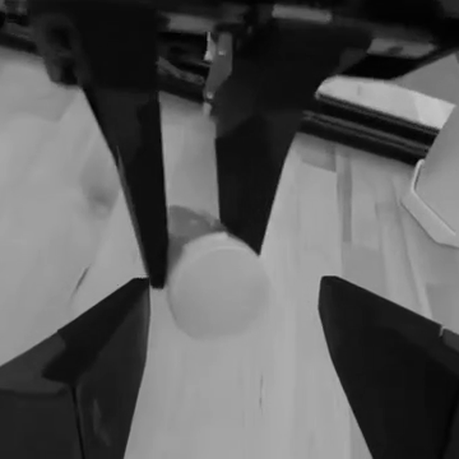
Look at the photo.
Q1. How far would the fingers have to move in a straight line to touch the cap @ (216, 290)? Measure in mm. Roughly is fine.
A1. The straight-line distance between the gripper tips and the cap @ (216, 290) is 10 mm.

